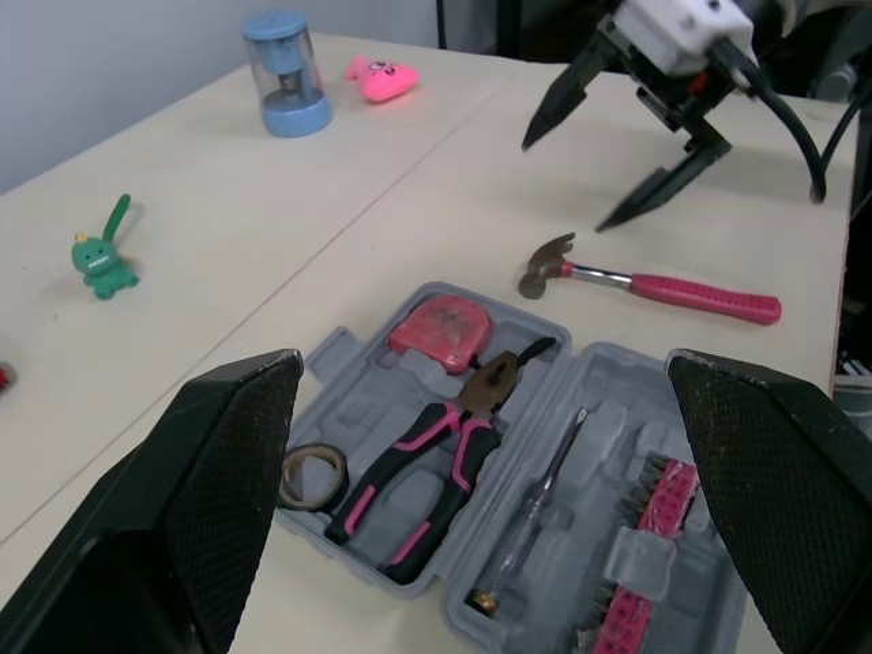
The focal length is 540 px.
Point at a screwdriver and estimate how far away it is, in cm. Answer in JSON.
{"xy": [483, 600], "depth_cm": 25.3}
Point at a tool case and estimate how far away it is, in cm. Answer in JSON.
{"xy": [586, 548], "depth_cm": 27.2}
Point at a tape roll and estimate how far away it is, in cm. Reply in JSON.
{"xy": [324, 453], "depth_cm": 31.7}
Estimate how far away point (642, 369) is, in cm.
33.9
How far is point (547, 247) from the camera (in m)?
0.445
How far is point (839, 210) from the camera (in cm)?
46.4
